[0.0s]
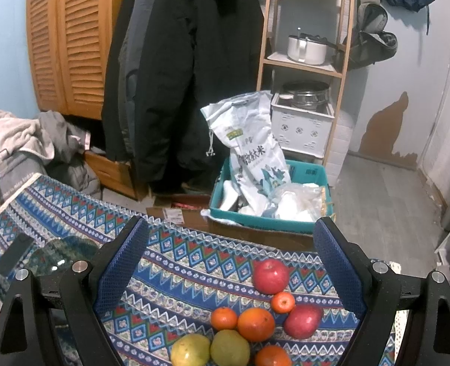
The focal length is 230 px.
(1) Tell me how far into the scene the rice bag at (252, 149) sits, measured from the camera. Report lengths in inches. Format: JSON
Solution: {"answer_in": 26.7}
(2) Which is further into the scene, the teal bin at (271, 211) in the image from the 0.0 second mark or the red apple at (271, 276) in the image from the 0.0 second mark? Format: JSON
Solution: {"answer": "teal bin"}
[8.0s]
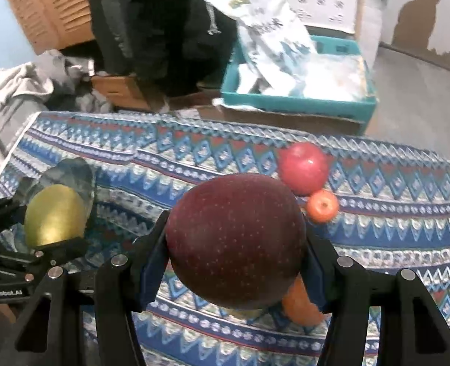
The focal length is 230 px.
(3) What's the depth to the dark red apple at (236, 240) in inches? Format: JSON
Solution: {"answer_in": 3.3}
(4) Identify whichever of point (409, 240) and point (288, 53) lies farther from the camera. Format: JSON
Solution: {"answer": "point (288, 53)"}
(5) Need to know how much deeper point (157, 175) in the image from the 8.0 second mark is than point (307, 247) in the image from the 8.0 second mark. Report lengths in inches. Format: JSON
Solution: {"answer_in": 10.5}
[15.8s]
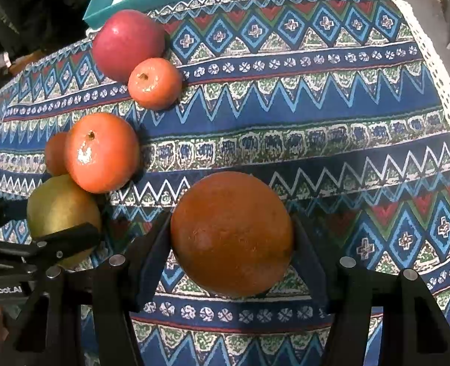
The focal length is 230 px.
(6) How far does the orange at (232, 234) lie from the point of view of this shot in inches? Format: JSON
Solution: {"answer_in": 3.5}
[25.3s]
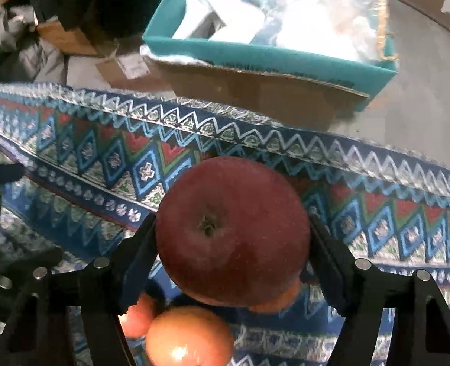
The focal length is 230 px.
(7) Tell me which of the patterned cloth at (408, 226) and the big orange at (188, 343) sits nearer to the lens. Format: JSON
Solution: {"answer": "big orange"}
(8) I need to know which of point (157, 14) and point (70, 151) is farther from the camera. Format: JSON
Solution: {"answer": "point (157, 14)"}
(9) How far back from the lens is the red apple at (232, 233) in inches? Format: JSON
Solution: {"answer_in": 3.3}
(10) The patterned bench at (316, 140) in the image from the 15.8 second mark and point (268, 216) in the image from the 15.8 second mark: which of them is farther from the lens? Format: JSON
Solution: {"answer": "patterned bench at (316, 140) in the image from the 15.8 second mark"}
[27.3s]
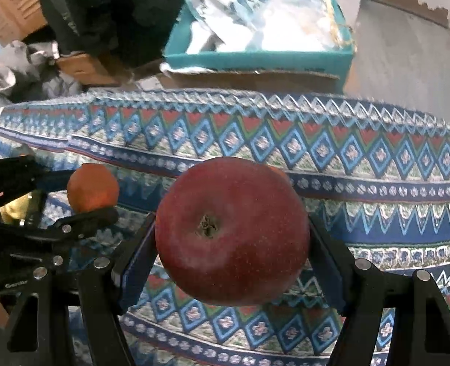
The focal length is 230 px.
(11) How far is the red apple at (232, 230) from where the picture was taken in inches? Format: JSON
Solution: {"answer_in": 3.0}
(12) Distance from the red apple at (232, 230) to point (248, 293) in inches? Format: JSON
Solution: {"answer_in": 1.1}
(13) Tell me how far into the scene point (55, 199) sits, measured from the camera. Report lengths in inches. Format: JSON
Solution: {"answer_in": 10.7}
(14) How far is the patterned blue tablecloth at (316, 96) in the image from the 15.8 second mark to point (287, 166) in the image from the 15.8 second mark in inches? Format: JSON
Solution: {"answer_in": 2.5}
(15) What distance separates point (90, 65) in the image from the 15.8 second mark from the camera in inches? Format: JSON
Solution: {"answer_in": 8.7}
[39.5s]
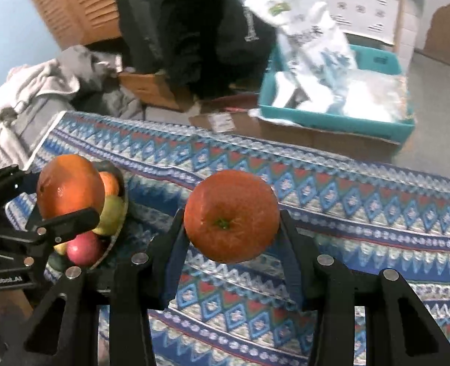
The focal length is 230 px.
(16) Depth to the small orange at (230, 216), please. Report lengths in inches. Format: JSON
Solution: {"answer_in": 3.6}
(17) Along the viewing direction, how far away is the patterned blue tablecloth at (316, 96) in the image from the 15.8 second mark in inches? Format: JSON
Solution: {"answer_in": 6.6}
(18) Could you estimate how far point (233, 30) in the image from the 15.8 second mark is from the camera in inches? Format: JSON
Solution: {"answer_in": 7.5}
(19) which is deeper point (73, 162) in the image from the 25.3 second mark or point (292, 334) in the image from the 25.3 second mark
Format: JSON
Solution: {"answer": "point (73, 162) in the image from the 25.3 second mark"}
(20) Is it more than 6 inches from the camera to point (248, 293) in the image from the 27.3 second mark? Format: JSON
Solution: {"answer": false}
